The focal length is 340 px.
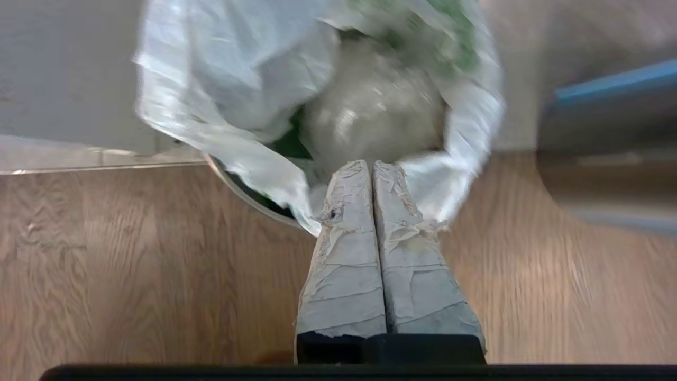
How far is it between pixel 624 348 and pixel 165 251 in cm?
75.3

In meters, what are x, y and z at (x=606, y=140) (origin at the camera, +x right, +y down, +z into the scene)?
(0.295, -0.057, 0.371)

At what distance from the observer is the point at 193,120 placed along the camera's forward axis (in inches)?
8.16

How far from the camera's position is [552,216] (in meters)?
0.520

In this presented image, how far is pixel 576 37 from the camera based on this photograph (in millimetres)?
508

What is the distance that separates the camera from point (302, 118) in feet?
1.074

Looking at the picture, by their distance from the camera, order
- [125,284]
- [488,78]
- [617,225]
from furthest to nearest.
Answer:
[125,284] > [617,225] > [488,78]

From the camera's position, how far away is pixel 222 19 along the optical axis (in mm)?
205

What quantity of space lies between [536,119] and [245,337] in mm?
584

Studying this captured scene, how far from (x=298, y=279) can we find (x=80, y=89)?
15.68 inches

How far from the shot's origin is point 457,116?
0.222 metres

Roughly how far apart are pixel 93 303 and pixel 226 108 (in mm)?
566

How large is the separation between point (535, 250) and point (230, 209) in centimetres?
49.3

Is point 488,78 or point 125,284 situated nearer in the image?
point 488,78

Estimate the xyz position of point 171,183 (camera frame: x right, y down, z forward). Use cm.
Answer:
(-28.6, -1.5, 57.8)

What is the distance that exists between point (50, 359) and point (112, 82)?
0.524 meters

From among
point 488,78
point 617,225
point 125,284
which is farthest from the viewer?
point 125,284

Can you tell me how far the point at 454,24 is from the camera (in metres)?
0.240

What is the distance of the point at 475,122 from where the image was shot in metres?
0.218

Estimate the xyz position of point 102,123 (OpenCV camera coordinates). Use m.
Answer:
(-0.316, -0.092, 0.450)

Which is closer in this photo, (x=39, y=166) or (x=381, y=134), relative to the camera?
(x=381, y=134)

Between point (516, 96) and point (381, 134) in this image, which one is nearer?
point (381, 134)

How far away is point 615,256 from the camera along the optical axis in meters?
0.513
